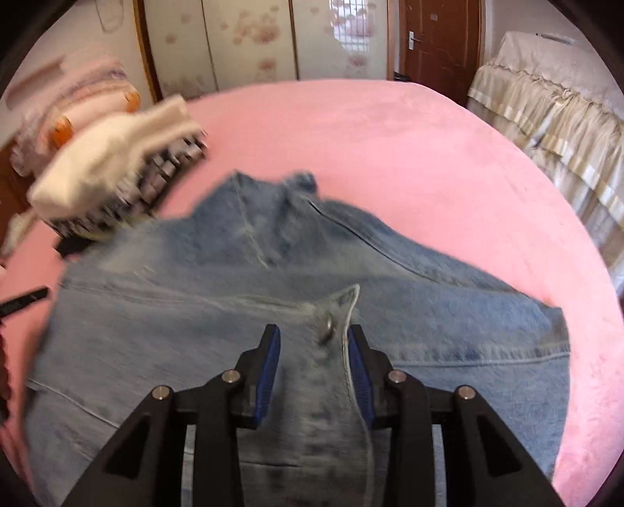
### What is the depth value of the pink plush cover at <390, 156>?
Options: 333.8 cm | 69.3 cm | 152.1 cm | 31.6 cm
31.6 cm

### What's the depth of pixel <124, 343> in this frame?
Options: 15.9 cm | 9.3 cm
15.9 cm

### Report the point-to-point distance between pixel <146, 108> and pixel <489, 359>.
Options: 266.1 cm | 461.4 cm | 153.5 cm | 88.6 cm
266.1 cm

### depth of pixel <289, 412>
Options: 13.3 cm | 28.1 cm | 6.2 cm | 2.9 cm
13.3 cm

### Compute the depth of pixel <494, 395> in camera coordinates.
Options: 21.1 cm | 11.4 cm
11.4 cm

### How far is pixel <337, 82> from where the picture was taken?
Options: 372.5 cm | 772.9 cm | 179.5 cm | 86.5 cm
86.5 cm

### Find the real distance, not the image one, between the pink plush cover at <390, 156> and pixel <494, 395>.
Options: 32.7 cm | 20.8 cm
32.7 cm

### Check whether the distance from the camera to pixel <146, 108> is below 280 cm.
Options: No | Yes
Yes

